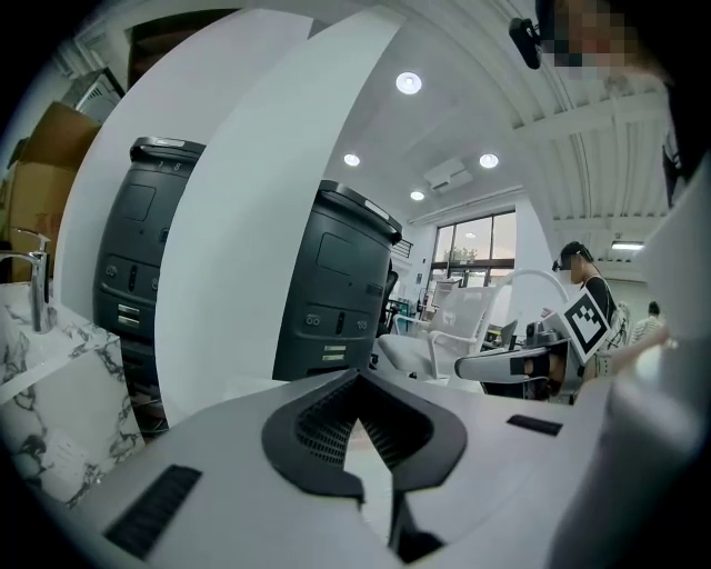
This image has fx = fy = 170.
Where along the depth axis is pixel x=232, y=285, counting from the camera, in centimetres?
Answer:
About 22.1 cm
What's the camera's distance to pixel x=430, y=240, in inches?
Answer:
About 229.4 in
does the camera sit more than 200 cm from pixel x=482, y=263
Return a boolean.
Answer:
True
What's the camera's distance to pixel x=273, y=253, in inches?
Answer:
About 9.5 in
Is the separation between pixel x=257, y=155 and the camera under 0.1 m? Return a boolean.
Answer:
False
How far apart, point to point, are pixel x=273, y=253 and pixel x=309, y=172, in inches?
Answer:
About 5.8 in
